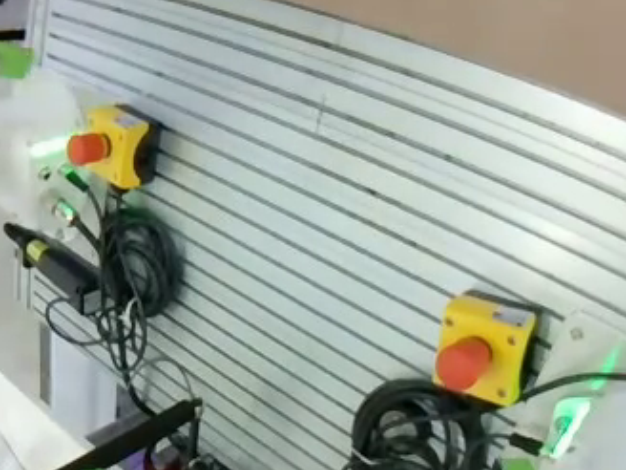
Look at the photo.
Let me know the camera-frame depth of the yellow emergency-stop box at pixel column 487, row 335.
~564 mm.
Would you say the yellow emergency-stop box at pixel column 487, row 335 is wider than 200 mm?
No.
